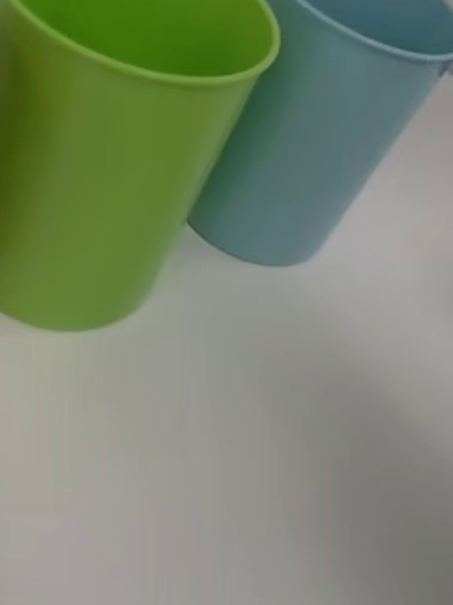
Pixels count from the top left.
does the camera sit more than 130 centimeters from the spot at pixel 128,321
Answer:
no
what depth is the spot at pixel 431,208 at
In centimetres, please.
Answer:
76.5
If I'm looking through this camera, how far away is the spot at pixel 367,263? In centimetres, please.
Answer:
67.1
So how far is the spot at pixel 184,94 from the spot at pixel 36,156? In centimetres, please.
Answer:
9.5
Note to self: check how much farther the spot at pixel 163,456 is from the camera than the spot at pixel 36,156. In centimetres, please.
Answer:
7.6
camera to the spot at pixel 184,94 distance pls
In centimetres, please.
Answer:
36.0
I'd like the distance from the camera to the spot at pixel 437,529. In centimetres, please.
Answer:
51.1
